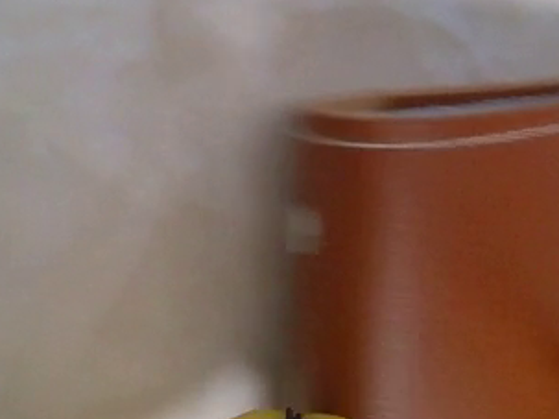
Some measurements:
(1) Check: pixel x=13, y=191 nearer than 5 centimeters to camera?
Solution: no
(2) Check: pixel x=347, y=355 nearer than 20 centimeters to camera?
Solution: yes
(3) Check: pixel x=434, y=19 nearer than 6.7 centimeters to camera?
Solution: no
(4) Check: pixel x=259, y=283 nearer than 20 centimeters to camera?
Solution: yes
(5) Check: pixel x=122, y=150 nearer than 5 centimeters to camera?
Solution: no
